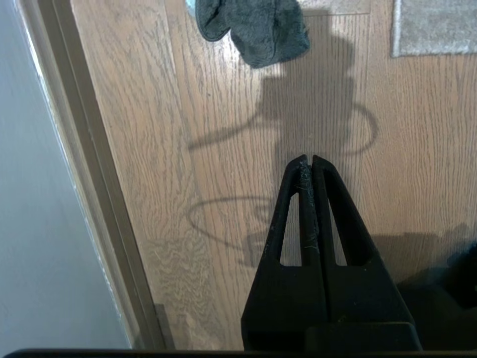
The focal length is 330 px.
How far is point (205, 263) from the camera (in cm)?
56.5
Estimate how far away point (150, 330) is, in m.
0.588
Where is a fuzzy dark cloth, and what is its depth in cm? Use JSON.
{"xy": [263, 21], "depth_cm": 34.2}
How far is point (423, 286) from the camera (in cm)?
57.0
